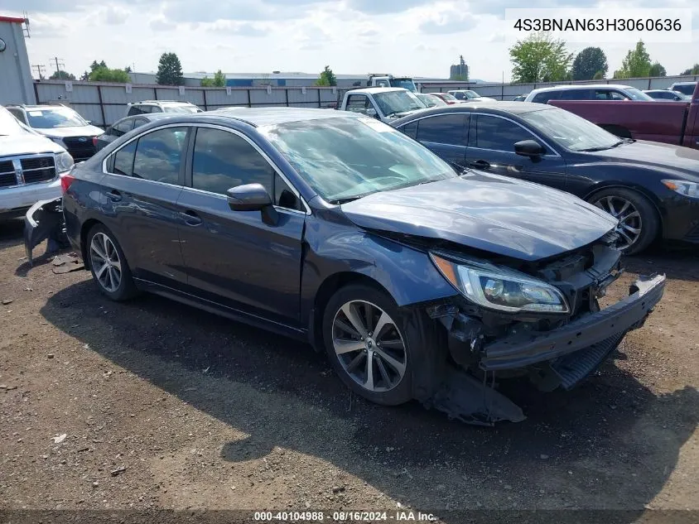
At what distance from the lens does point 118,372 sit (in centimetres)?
435

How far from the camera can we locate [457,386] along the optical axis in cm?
340

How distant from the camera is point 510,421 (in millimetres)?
3346

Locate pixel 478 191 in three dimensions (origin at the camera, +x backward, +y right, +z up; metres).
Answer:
(-4.20, 0.90, 0.49)

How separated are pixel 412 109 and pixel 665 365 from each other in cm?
1276

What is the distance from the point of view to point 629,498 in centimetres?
283

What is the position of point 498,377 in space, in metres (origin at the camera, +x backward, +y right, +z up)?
(-3.29, 0.82, -0.63)

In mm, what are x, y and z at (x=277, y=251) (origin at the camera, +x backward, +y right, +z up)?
(-3968, -478, 71)

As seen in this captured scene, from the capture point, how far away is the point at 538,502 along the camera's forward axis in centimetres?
283

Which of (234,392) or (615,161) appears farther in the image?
(615,161)

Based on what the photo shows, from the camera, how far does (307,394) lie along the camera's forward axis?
3.92 m

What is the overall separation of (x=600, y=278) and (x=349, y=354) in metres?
1.59

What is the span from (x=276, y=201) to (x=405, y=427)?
5.53 ft

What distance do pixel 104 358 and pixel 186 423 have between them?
1.31m

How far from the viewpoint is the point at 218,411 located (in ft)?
12.4

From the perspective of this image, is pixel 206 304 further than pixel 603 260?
Yes

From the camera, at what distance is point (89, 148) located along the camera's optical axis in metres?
15.0

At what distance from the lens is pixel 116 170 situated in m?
5.37

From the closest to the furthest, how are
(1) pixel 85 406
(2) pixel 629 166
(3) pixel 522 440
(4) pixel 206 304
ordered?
(3) pixel 522 440, (1) pixel 85 406, (4) pixel 206 304, (2) pixel 629 166

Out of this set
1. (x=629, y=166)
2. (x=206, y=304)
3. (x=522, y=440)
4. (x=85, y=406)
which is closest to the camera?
(x=522, y=440)

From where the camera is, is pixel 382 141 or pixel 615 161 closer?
pixel 382 141

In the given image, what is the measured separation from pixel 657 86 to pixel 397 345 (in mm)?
37812

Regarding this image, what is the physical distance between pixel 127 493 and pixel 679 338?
392 centimetres
